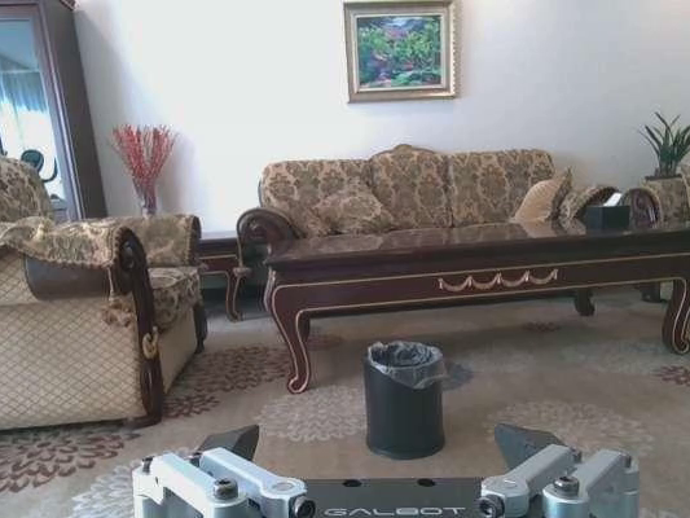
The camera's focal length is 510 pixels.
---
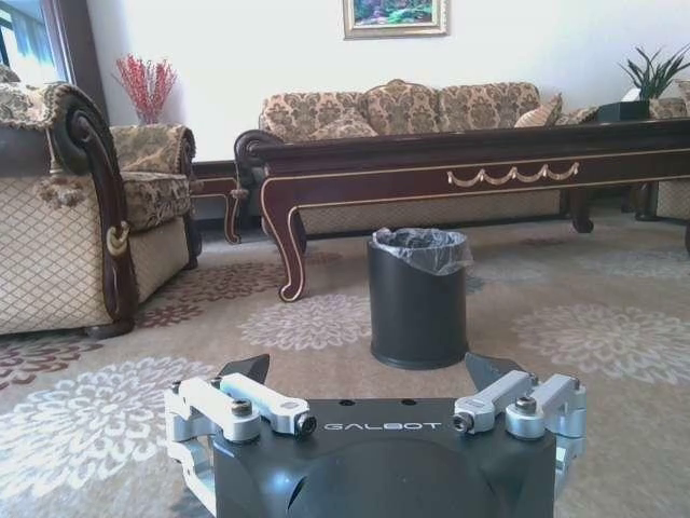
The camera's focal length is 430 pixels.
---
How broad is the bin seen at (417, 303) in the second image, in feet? 0.7
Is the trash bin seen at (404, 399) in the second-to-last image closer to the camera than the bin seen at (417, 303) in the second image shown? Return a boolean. false
